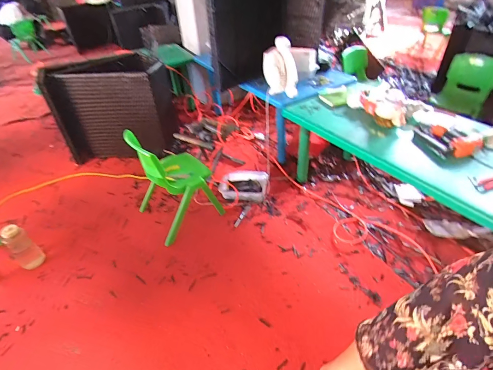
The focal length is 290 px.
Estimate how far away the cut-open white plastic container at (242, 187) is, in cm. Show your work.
Edges: (219, 184), (267, 187)
True span ≈ 30.8 cm
Span in the image = √((267 − 219)² + (187 − 184)²) = 48 px
Depth = focal length × true span ÷ span in the image = 290 × 30.8 ÷ 48 = 186.1 cm
